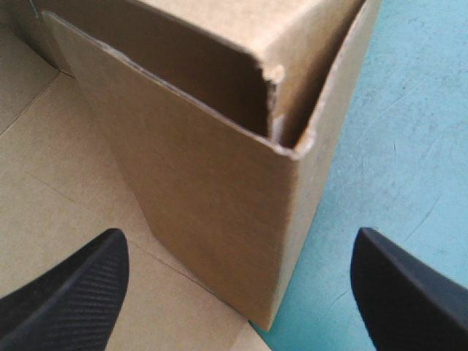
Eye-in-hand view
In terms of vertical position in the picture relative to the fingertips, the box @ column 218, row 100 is further up.
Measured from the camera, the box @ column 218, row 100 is 9 cm away.
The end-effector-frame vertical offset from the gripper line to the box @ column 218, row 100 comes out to 5 cm up.
